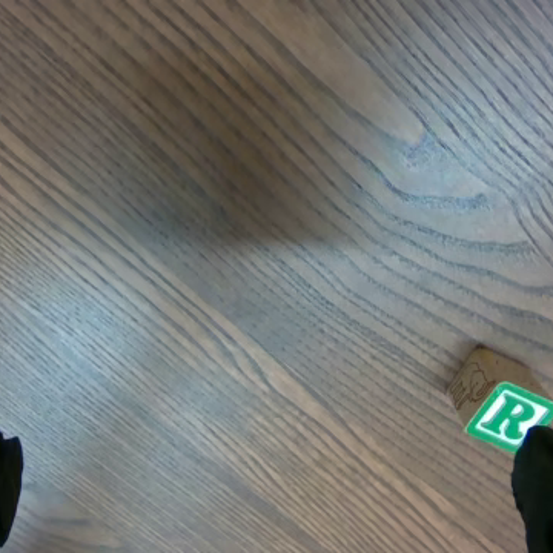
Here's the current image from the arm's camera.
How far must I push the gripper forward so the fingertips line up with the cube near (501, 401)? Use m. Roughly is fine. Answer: 0.10 metres forward.
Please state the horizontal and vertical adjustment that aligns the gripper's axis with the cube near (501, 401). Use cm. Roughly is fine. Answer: It's 11 centimetres to the right and 7 centimetres down.
